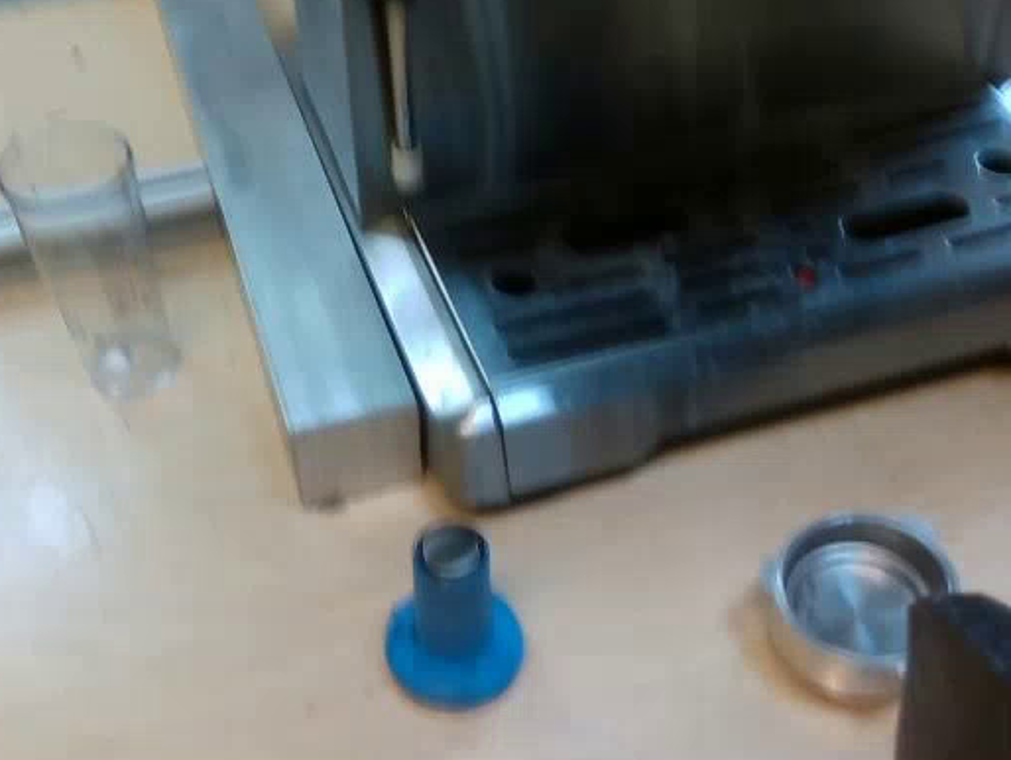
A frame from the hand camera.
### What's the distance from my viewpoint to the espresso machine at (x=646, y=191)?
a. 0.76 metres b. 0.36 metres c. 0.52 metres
c

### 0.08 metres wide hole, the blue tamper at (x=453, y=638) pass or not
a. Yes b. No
a

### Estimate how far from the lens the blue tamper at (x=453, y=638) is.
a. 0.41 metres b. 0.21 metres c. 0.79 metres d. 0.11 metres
a

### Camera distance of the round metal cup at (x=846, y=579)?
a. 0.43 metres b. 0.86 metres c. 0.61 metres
a

